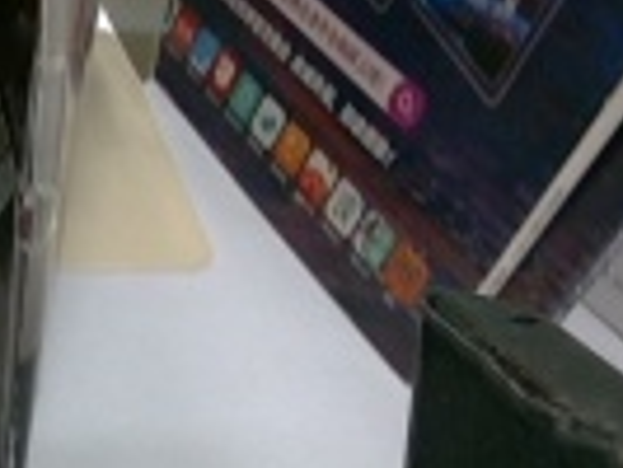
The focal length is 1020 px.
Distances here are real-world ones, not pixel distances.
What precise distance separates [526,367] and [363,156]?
20.8cm

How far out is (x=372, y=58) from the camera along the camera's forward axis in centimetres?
29.5

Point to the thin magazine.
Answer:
(2, 198)

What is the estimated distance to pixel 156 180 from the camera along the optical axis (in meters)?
0.324

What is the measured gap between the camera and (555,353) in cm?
9.6

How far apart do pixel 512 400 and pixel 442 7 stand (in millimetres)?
201

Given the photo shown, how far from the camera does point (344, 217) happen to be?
0.991 feet

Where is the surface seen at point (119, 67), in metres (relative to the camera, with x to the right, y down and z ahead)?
(-0.070, -0.061, 0.368)

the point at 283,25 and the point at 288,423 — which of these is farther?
the point at 283,25

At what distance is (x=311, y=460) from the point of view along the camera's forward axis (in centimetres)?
25.2

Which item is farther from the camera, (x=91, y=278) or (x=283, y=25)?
(x=283, y=25)

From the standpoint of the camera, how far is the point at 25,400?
20.1 cm

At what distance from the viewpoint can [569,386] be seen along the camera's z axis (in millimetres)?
89

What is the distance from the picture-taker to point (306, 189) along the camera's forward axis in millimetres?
315

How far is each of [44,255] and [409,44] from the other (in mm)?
138

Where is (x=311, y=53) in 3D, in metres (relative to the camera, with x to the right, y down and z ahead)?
(-0.002, -0.054, 0.314)

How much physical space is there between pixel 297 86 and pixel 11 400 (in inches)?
6.02
